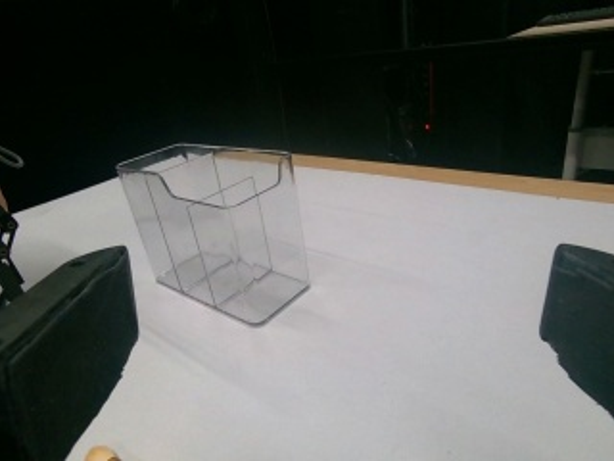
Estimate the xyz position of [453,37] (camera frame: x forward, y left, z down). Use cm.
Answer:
(169.2, -59.3, -78.1)

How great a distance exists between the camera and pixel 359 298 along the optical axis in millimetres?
292

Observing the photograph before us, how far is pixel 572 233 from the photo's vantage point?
1.086 ft

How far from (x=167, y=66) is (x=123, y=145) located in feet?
1.030

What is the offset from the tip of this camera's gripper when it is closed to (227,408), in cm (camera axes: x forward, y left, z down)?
(10.6, 4.9, 8.7)

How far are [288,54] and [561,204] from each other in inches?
60.31

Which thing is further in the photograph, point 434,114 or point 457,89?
point 434,114

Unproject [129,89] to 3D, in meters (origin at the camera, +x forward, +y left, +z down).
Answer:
(1.254, 0.541, -0.430)

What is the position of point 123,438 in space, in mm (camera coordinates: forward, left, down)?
(209, 93, 106)

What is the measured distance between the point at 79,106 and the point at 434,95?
161.3 centimetres

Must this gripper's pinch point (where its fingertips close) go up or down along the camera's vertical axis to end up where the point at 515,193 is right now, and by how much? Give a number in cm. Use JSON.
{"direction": "up", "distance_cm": 4.3}

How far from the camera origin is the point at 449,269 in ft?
1.010

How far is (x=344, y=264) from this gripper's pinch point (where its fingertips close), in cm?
22.4

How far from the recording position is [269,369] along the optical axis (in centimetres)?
24.1

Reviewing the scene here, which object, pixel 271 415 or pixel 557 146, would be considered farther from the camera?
pixel 557 146

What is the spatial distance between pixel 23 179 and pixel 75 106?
0.242 m

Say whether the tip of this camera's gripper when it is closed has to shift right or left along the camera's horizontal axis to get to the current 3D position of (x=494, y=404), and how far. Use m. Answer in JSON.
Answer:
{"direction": "right", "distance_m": 0.083}

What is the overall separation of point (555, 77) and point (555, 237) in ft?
4.886

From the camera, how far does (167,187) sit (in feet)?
0.886

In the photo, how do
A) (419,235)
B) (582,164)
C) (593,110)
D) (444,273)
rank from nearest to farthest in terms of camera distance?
(444,273) → (419,235) → (582,164) → (593,110)

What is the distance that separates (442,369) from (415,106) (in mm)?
2049

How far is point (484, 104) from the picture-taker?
1693 millimetres

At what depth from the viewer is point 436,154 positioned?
2083mm

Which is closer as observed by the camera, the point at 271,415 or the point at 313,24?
the point at 271,415

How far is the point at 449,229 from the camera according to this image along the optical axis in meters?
0.363

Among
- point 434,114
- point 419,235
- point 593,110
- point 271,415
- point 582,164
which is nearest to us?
point 271,415

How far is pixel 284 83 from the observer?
1698mm
